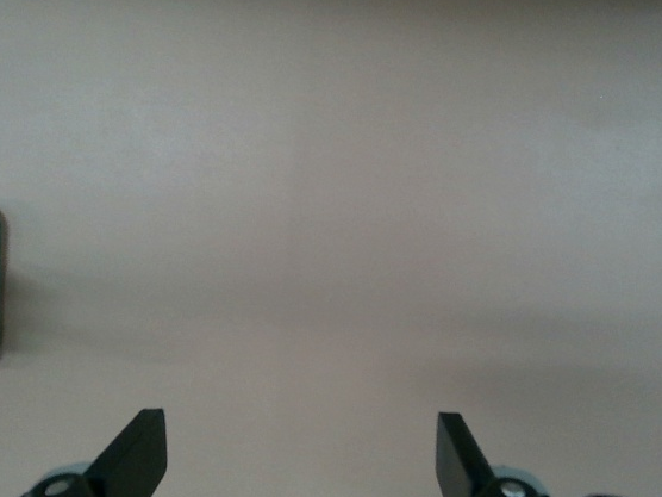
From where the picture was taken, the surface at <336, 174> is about 55.6 cm away.
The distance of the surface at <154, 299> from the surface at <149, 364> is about 8.5 cm.
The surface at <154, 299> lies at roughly 58.2 cm from the camera.
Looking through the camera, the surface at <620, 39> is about 52.5 cm away.
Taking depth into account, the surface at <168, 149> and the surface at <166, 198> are 5.9 cm apart.
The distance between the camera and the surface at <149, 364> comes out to 59.0 cm.
